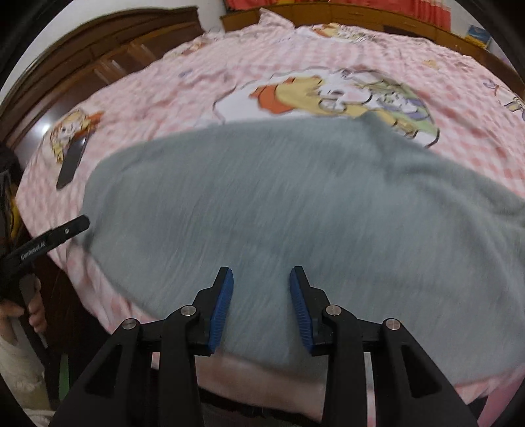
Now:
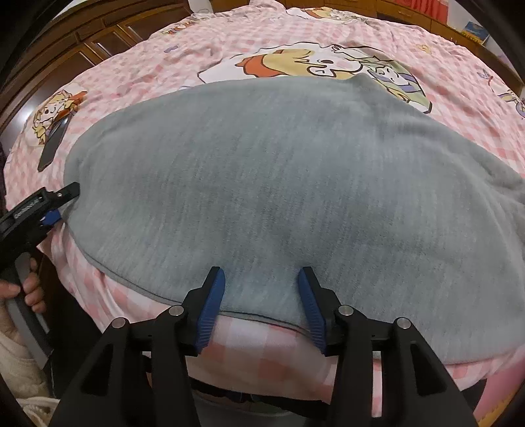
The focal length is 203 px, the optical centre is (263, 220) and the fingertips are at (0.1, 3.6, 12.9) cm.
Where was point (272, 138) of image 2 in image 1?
[288, 184]
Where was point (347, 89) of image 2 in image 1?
[357, 129]
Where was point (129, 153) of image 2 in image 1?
[152, 190]
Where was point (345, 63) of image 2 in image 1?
[355, 95]
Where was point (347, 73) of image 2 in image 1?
[358, 107]
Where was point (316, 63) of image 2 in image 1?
[327, 95]
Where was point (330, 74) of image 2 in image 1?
[341, 107]
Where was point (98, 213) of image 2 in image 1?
[123, 244]
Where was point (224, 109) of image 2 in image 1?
[242, 153]
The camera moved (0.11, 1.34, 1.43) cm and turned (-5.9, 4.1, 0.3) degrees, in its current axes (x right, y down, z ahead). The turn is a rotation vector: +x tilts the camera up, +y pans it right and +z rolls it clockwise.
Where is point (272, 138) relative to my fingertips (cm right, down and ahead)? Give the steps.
Same point in image 1: (288, 184)
Lens distortion: too large to triangulate
Depth ≈ 12.1 cm
Right of the camera ≈ 0.6 cm
Down from the camera ≈ -5.2 cm
Offset = (right, down, depth) - fingertips = (0.6, -5.2, 12.1) - (0.1, 3.6, 12.9) = (0.5, -8.8, -0.8) cm
Between the fingers? no
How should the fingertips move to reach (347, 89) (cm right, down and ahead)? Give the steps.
Same point in image 1: (357, 129)
Lens distortion: too large to triangulate
Depth ≈ 13.5 cm
Right of the camera ≈ 7.2 cm
Down from the camera ≈ -11.2 cm
Offset = (right, down, depth) - fingertips = (7.2, -11.2, 13.5) - (0.1, 3.6, 12.9) = (7.1, -14.8, 0.6) cm
Between the fingers? no
